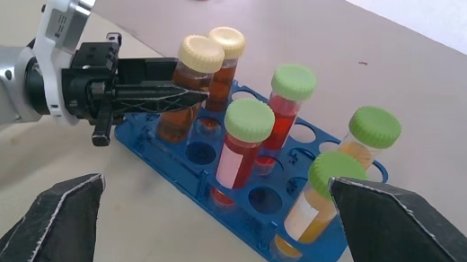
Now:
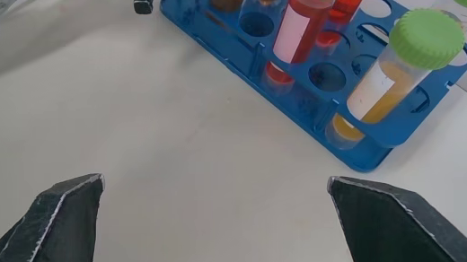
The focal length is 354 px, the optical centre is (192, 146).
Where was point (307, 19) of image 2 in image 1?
[241, 155]
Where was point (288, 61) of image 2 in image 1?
[230, 187]
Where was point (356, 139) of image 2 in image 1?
[296, 257]
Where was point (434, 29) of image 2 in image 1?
[341, 169]
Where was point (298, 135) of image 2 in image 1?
[245, 252]
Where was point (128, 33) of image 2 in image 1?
[84, 158]
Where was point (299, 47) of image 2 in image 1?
[237, 176]
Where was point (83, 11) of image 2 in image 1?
[41, 138]
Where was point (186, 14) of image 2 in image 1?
[138, 140]
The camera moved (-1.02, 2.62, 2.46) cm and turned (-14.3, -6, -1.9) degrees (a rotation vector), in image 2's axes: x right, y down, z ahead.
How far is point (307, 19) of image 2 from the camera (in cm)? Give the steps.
In image 1: (241, 155)
Lens distortion: small
With the camera's turn undone = (241, 155) rotated by (14.3, 6, 1.9) degrees = (283, 67)
Shift in y = 67 - 19 = 48 px
Pixels from centre = 67 - 146 = -79 px
Depth = (focal length × move down - pixels from centre × move ahead) / shift = (354 × 2.62 - (-79) × 2.46) / 48 = (927.48 - (-194.34)) / 48 = 1121.82 / 48 = 23.4 cm
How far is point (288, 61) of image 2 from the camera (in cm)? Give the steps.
In image 1: (230, 187)
Lens distortion: small
With the camera's turn undone = (230, 187) rotated by (14.3, 6, 1.9) degrees = (268, 100)
Shift in y = 100 - 61 = 39 px
Pixels from centre = 100 - 146 = -46 px
Depth = (focal length × move down - pixels from centre × move ahead) / shift = (354 × 2.62 - (-46) × 2.46) / 39 = (927.48 - (-113.16)) / 39 = 1040.64 / 39 = 26.7 cm
